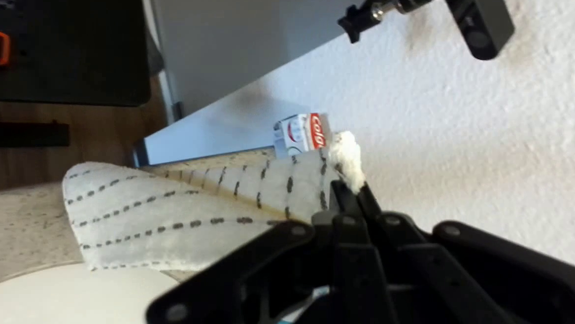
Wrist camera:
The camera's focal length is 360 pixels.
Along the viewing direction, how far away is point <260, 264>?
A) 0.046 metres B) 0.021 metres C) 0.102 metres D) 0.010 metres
C
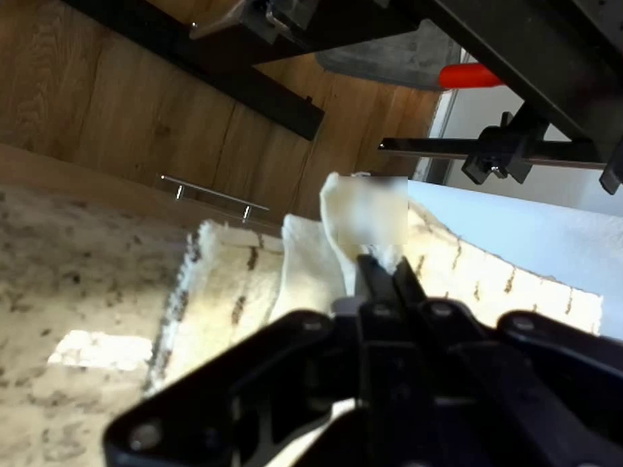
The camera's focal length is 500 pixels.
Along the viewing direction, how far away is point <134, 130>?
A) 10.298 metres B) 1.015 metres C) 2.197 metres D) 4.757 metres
B
